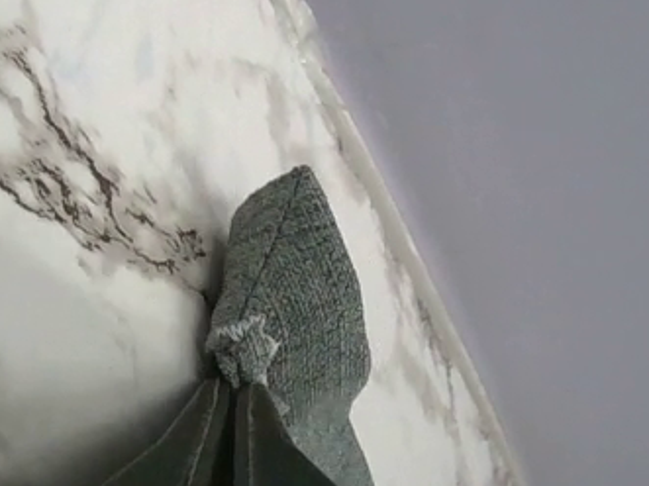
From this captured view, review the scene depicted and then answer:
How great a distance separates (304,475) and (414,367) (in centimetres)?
19.1

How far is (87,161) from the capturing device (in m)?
0.12

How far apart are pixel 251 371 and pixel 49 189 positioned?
0.173 feet

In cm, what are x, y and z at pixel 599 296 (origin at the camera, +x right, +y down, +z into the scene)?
(11.2, 2.3, 32.2)

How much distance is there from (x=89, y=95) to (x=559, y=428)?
39.0 centimetres

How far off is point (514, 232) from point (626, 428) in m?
0.20

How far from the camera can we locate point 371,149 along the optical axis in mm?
258

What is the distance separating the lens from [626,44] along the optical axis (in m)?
0.21

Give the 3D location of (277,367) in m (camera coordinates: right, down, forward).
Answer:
(-0.009, 0.025, 0.151)

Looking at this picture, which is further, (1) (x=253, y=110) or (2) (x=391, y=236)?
(2) (x=391, y=236)

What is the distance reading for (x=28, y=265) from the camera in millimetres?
107

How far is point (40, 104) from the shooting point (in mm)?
111

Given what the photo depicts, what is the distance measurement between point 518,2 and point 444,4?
1.9cm

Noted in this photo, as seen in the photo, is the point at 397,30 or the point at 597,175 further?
the point at 597,175

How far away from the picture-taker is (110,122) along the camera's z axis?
126 mm

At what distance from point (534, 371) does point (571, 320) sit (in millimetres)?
58

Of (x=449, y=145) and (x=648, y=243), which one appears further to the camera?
(x=648, y=243)

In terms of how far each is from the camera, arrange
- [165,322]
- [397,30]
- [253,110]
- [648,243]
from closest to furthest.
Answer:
[165,322]
[253,110]
[397,30]
[648,243]

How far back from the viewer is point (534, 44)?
0.22 metres

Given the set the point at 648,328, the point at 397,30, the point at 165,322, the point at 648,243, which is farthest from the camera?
the point at 648,328

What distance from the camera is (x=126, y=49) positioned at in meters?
0.13

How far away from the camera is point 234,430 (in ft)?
0.44

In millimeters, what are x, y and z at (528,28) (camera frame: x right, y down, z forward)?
(54, -57, 217)
